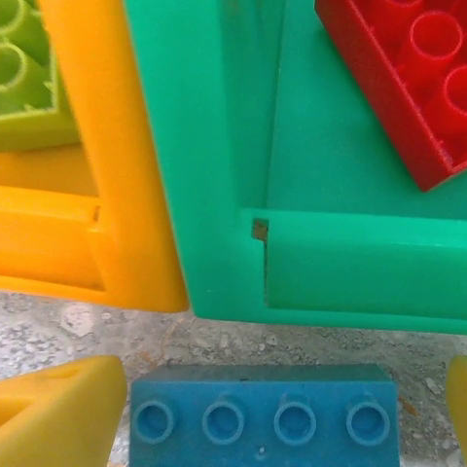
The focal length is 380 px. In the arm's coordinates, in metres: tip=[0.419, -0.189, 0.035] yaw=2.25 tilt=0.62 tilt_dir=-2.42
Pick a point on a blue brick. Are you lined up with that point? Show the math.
Blue brick: pixel (263, 418)
Spot straight below the gripper: (284, 377)
Error right in the picture ≈ -0.006 m
Error up in the picture ≈ -0.008 m
Picture right, in the arm's axes = (cos(yaw), sin(yaw)) = (cos(2.25), sin(2.25)) = (-0.628, 0.778)
Picture up, in the arm's axes = (-sin(yaw), cos(yaw)) = (-0.778, -0.628)
Move = error right × picture right + error up × picture up = -0.006 × (-0.628, 0.778) + (-0.008) × (-0.778, -0.628) = (0.010, 0.000) m
New position = tip + move = (0.419, -0.189) + (0.010, 0.000) = (0.429, -0.189) m
Distance to move = √(0.010² + 0.000²) = 0.010 m
Lined up (within 0.02 m)? 0.010 < 0.02, so yes
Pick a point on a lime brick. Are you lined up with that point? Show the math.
Lime brick: pixel (7, 83)
Spot straight below the gripper: (284, 377)
Error right in the picture ≈ -0.075 m
Error up in the picture ≈ 0.076 m
Picture right, in the arm's axes = (cos(yaw), sin(yaw)) = (cos(2.25), sin(2.25)) = (-0.628, 0.778)
Picture up, in the arm's axes = (-sin(yaw), cos(yaw)) = (-0.778, -0.628)
Move = error right × picture right + error up × picture up = -0.075 × (-0.628, 0.778) + 0.076 × (-0.778, -0.628) = (-0.012, -0.106) m
New position = tip + move = (0.419, -0.189) + (-0.012, -0.106) = (0.407, -0.295) m
Distance to move = √((-0.012)² + (-0.106)²) = 0.107 m
Lined up (within 0.02 m)? 0.107 ≥ 0.02, so no
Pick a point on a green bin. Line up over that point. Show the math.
Green bin: pixel (372, 263)
Spot straight below the gripper: (284, 377)
Error right in the picture ≈ 0.016 m
Error up in the picture ≈ 0.026 m
Picture right, in the arm's axes = (cos(yaw), sin(yaw)) = (cos(2.25), sin(2.25)) = (-0.628, 0.778)
Picture up, in the arm's axes = (-sin(yaw), cos(yaw)) = (-0.778, -0.628)
Move = error right × picture right + error up × picture up = 0.016 × (-0.628, 0.778) + 0.026 × (-0.778, -0.628) = (-0.030, -0.004) m
New position = tip + move = (0.419, -0.189) + (-0.030, -0.004) = (0.389, -0.193) m
Distance to move = √((-0.030)² + (-0.004)²) = 0.030 m
Lined up before the move (within 0.02 m)? 0.030 ≥ 0.02, so no
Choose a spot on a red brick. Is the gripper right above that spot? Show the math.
Red brick: pixel (445, 88)
Spot straight below the gripper: (284, 377)
Error right in the picture ≈ 0.038 m
Error up in the picture ≈ 0.067 m
Picture right, in the arm's axes = (cos(yaw), sin(yaw)) = (cos(2.25), sin(2.25)) = (-0.628, 0.778)
Picture up, in the arm's axes = (-sin(yaw), cos(yaw)) = (-0.778, -0.628)
Move = error right × picture right + error up × picture up = 0.038 × (-0.628, 0.778) + 0.067 × (-0.778, -0.628) = (-0.076, -0.013) m
New position = tip + move = (0.419, -0.189) + (-0.076, -0.013) = (0.343, -0.202) m
Distance to move = √((-0.076)² + (-0.013)²) = 0.077 m
Lined up (within 0.02 m)? 0.077 ≥ 0.02, so no
